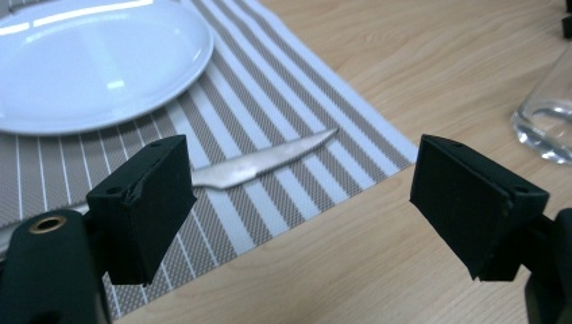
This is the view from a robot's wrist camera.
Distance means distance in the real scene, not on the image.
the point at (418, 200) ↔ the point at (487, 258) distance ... 0.029 m
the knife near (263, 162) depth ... 0.199 m
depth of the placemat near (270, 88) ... 0.254 m
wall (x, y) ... not in this picture
